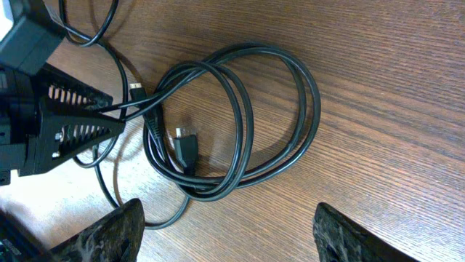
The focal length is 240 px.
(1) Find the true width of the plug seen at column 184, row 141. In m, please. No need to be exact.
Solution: Approximately 0.02 m.
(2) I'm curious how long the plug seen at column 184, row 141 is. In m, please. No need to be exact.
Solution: It's about 0.05 m long.
